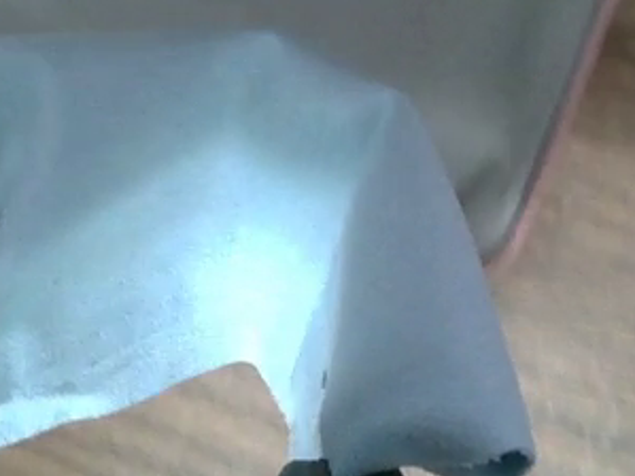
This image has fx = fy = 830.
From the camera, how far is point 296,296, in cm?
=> 12.7
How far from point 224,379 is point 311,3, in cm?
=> 7.9
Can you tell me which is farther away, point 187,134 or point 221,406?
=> point 221,406
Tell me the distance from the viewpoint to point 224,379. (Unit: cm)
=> 17.5
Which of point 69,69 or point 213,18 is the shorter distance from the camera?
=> point 69,69
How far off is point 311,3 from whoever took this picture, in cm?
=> 14.5
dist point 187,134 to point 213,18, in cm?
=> 4.4
